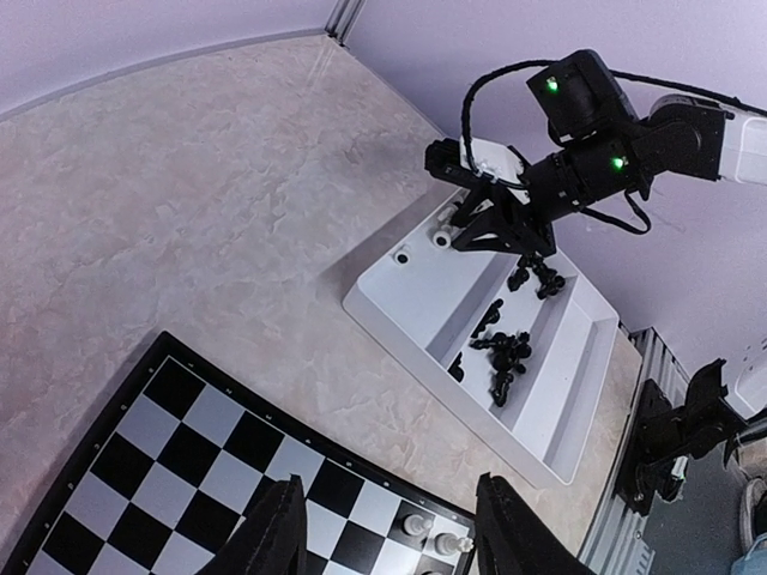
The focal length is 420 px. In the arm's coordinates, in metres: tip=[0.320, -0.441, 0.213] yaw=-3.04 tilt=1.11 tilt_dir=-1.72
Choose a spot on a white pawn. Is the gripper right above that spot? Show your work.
White pawn: pixel (416, 526)
Where the gripper would land: (256, 519)
Offset right in the picture: about 0.109 m
Offset up in the picture: about -0.001 m
Picture right, in the arm's axes = (cos(yaw), sin(yaw)) = (cos(-3.04), sin(-3.04)) = (-0.995, -0.101)
Picture up, in the arm's axes = (-sin(yaw), cos(yaw)) = (0.101, -0.995)
Move = offset right * picture right + offset up * picture up = 0.109 * (-0.995, -0.101) + (-0.001) * (0.101, -0.995) = (-0.109, -0.010) m
Goal = tip + move = (0.320, -0.441) + (-0.109, -0.010) = (0.211, -0.451) m
Distance to move = sqrt((-0.109)^2 + (-0.010)^2) = 0.109 m
Lined up (within 0.02 m)? 0.109 >= 0.02, so no
